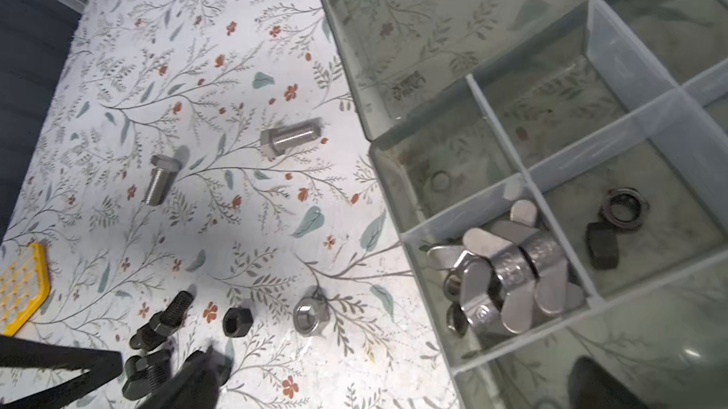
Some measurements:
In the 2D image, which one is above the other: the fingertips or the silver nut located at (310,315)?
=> the silver nut located at (310,315)
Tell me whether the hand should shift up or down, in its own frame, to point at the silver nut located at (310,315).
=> down
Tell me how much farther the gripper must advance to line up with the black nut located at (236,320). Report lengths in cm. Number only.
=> 15.0
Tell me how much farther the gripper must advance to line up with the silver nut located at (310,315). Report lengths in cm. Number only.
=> 12.9
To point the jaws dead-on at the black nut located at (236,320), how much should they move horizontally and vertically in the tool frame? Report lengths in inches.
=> 5.0 left, then 5.7 down
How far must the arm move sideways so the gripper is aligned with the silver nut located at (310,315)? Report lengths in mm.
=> 60 left
